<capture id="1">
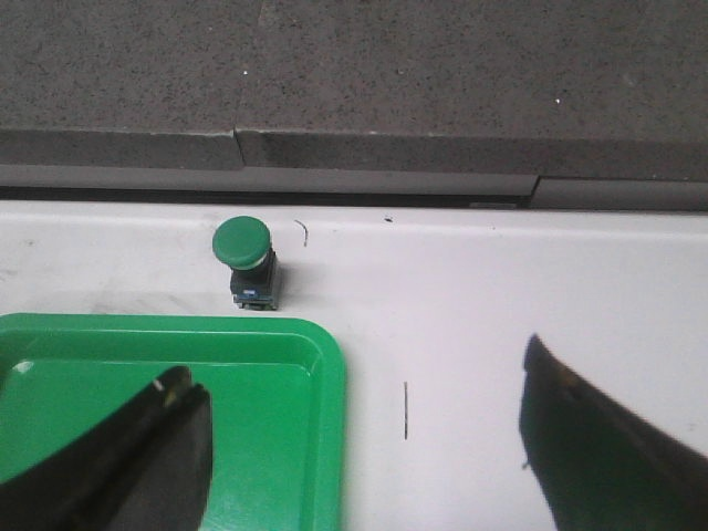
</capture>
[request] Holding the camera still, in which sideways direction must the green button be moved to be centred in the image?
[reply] right
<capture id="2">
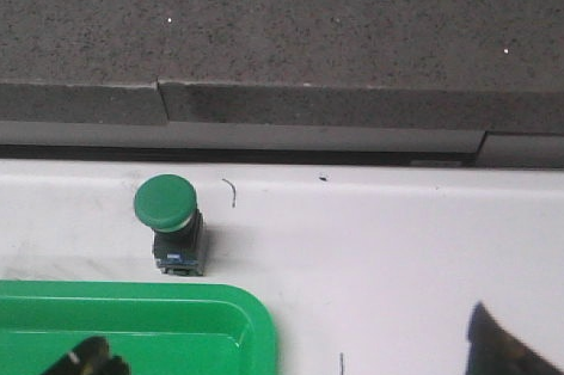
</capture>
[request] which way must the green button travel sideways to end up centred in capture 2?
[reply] right
